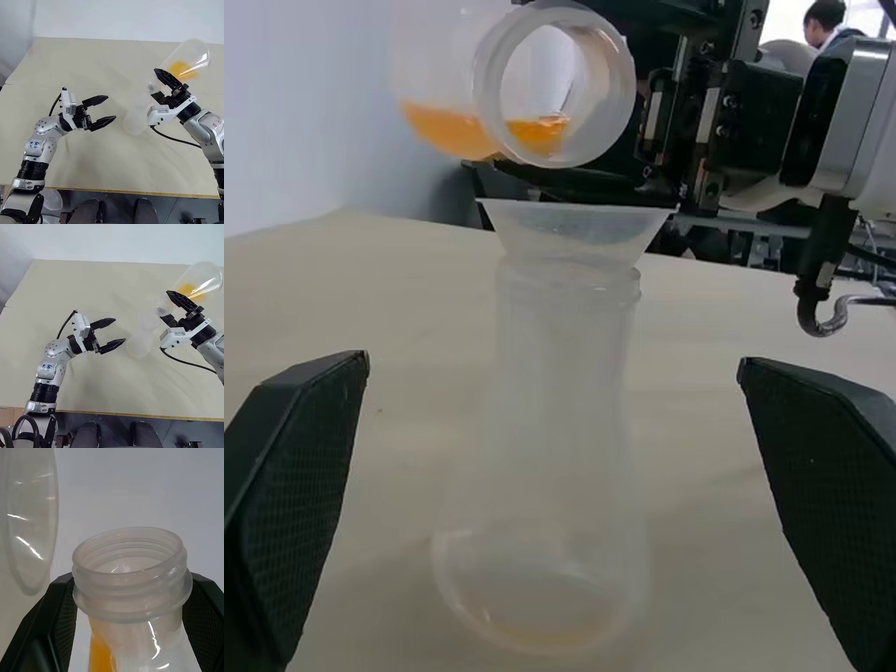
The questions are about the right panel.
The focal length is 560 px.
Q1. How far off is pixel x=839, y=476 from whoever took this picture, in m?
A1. 0.075 metres.

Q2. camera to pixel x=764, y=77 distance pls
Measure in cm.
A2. 18.9 centimetres.

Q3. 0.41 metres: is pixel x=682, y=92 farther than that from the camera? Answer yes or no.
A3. No.

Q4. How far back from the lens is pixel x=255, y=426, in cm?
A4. 6.4 centimetres.

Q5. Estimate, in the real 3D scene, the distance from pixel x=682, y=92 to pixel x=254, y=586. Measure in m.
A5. 0.201 metres.

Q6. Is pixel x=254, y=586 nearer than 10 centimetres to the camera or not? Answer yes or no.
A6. Yes.

